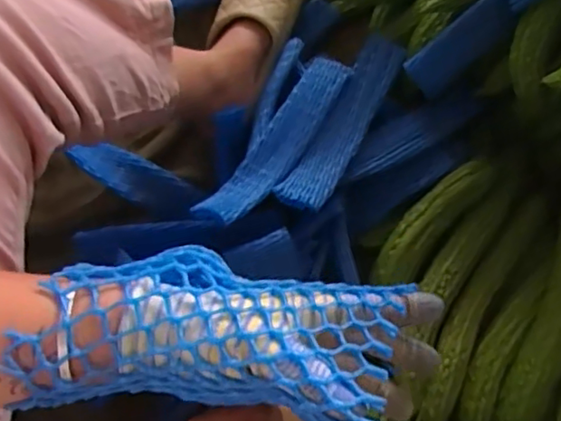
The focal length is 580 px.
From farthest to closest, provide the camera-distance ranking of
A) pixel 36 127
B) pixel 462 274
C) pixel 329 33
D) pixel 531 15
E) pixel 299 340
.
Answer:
1. pixel 329 33
2. pixel 462 274
3. pixel 531 15
4. pixel 36 127
5. pixel 299 340

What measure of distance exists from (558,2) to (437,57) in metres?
0.137

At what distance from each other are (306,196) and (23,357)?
324 millimetres

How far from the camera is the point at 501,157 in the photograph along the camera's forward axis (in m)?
0.637

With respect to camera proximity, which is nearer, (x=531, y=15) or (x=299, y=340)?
(x=299, y=340)

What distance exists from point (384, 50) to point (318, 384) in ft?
1.486

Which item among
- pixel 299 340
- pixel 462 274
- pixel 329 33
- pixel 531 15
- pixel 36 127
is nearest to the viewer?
pixel 299 340

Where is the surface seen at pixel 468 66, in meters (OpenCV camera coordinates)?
(0.211, -0.161, 0.608)

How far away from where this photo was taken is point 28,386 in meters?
0.342

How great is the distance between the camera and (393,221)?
637 mm

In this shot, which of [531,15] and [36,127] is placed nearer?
[36,127]

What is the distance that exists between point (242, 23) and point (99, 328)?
45.0 cm

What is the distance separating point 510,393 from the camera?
58.8 cm

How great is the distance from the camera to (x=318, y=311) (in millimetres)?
337

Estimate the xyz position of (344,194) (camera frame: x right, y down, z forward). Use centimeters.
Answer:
(7.1, -2.0, 62.0)

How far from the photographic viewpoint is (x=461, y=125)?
25.62 inches

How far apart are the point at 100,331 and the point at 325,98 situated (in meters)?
0.386

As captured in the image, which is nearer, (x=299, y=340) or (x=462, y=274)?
(x=299, y=340)

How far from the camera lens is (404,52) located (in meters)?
0.651

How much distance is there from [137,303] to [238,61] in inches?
15.35

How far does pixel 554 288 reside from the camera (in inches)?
23.69

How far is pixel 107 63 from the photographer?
444 mm

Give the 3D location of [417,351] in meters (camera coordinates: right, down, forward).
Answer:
(0.089, 0.087, 0.374)
